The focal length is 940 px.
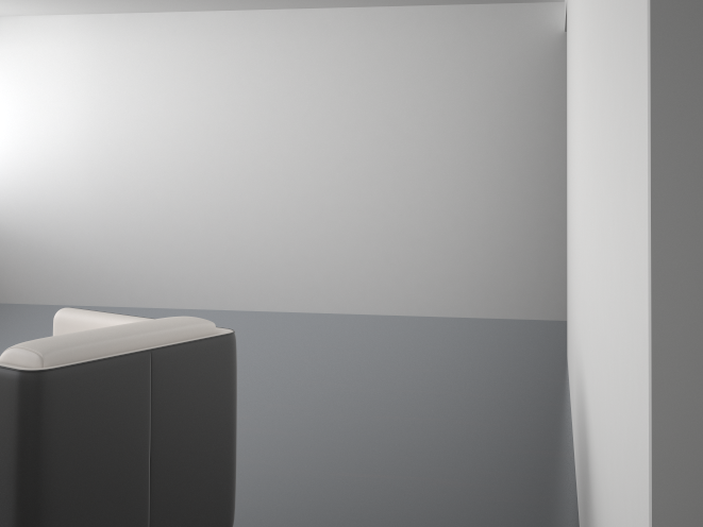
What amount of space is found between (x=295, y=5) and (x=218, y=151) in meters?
1.37

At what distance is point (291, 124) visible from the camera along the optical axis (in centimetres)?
767

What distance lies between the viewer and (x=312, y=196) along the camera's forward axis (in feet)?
25.2

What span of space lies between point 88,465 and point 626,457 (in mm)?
1800

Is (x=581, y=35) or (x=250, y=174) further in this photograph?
(x=250, y=174)

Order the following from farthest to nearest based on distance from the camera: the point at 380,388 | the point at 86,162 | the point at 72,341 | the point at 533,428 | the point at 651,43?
the point at 86,162 → the point at 380,388 → the point at 533,428 → the point at 72,341 → the point at 651,43

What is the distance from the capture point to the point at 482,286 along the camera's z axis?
7461 millimetres

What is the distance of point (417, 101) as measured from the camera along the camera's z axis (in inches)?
292

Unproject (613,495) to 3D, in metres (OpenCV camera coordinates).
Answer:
(0.37, 0.32, 1.35)

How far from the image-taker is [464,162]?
739cm

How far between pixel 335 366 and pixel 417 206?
2.19m

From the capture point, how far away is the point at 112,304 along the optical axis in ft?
26.7

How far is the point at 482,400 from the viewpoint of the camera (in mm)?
4860

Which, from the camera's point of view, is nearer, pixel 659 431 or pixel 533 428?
pixel 659 431

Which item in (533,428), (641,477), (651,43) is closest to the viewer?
(651,43)

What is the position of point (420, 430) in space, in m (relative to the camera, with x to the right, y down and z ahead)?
(0.31, 0.74, 4.30)

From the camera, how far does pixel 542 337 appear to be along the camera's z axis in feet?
21.8

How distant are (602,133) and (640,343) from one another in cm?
74

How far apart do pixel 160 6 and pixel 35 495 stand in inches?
229

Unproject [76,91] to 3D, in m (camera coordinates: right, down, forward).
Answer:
(-2.37, -1.48, 8.05)

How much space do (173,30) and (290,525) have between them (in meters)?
5.55

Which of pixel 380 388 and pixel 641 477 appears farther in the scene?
pixel 380 388

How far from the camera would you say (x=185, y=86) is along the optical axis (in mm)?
7832
